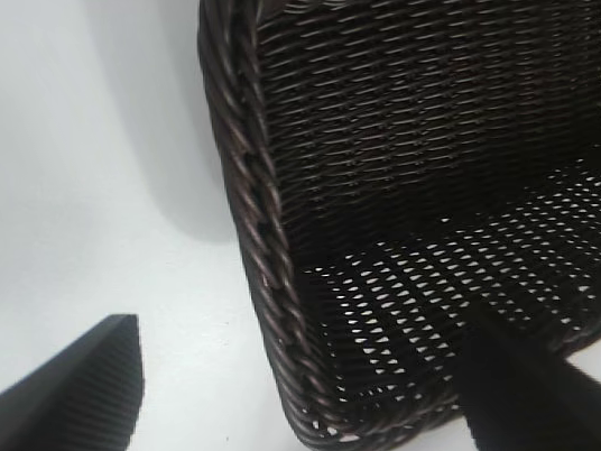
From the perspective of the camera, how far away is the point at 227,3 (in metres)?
0.161

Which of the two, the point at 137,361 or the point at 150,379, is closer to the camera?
the point at 137,361

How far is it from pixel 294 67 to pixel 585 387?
0.225m

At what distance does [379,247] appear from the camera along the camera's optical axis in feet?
1.099

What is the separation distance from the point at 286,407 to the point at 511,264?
0.555ft

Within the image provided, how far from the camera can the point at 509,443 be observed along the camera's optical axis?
103 mm

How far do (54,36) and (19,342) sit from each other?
0.137 meters

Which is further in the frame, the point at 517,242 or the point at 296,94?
the point at 517,242

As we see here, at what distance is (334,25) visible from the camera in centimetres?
28.8

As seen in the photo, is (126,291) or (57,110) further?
(126,291)

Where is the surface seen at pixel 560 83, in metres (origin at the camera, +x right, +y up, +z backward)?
(0.163, 0.089, -0.362)

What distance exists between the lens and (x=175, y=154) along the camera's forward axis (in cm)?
27.3

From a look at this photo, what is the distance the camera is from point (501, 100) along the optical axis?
0.347 meters

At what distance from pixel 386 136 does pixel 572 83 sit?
140 mm

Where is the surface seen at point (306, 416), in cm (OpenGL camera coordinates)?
(0.2, -7.3, -22.1)

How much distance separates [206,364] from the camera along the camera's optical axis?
309 mm

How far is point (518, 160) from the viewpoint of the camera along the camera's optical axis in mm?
364

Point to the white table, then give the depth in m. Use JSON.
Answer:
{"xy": [66, 186], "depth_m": 0.257}
